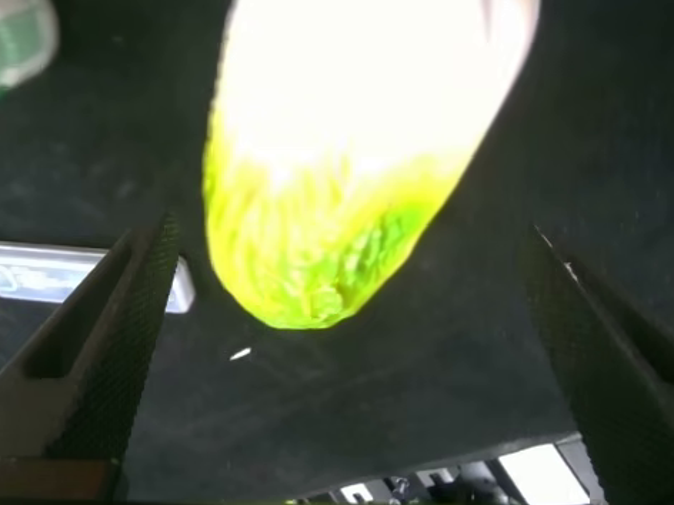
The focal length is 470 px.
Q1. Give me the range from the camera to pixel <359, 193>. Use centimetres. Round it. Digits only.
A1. 14

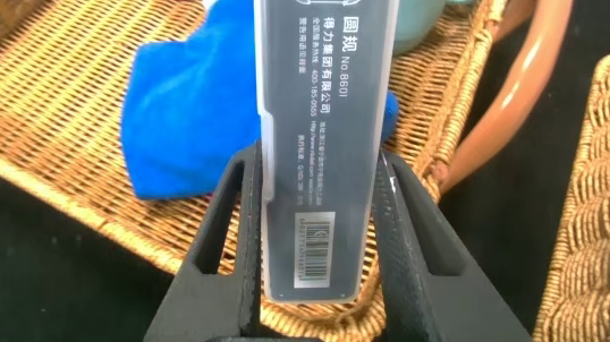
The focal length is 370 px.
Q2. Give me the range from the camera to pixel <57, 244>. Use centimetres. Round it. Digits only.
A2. 25

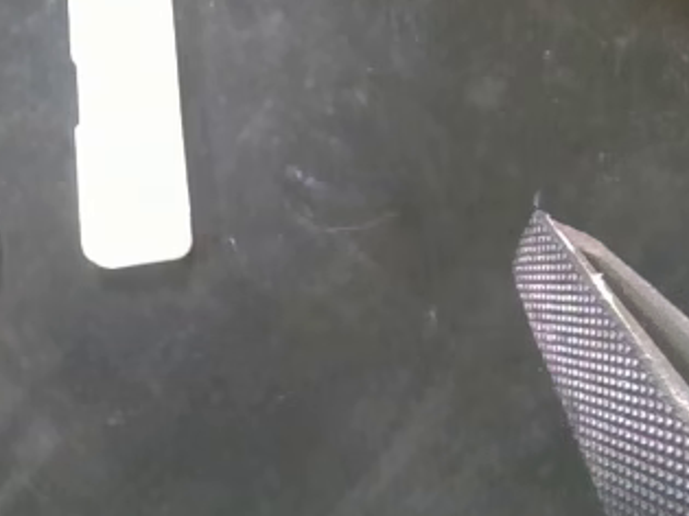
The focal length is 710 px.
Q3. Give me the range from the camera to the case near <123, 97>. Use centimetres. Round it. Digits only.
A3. 25

